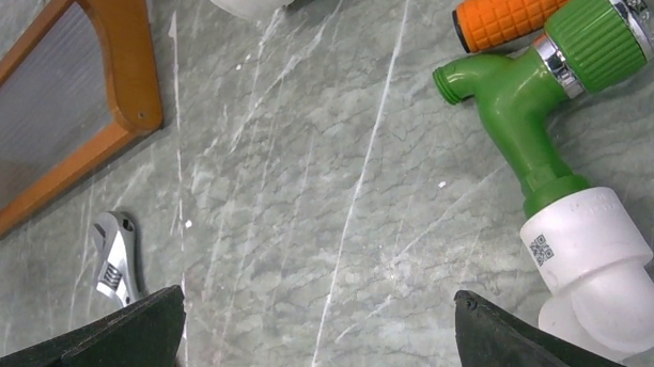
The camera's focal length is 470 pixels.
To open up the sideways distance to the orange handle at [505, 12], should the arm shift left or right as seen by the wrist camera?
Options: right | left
left
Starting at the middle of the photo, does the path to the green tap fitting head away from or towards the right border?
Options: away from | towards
towards
